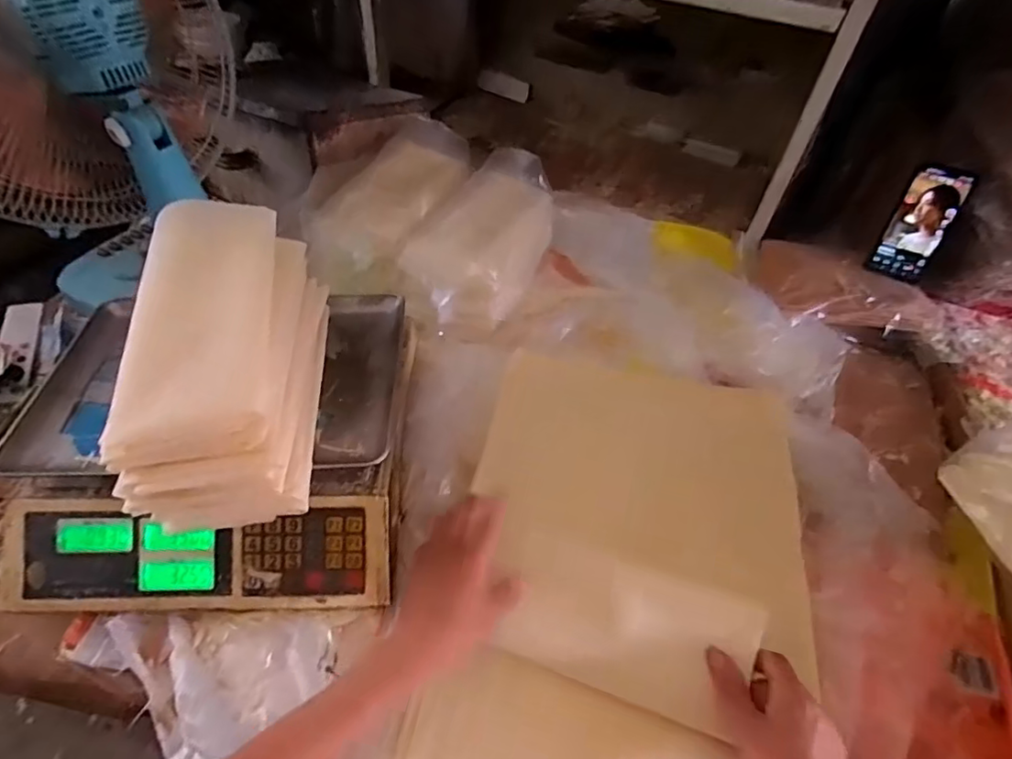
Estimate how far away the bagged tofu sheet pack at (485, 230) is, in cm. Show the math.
Opposite edges: (542, 166), (408, 312)
True size ≈ 27.8 cm
Apparent size = sqrt((542 - 408)^2 + (312 - 166)^2) = 198 px
Focal length ≈ 540 px
Distance from the camera = focal length * true size / apparent size = 540 * 27.8 / 198 = 75.8 cm
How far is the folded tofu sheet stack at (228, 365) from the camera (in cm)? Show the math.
Opposite edges: (228, 202), (193, 529)
True size ≈ 28.8 cm
Apparent size = sqrt((228 - 193)^2 + (529 - 202)^2) = 329 px
Distance from the camera = focal length * true size / apparent size = 540 * 28.8 / 329 = 47.3 cm
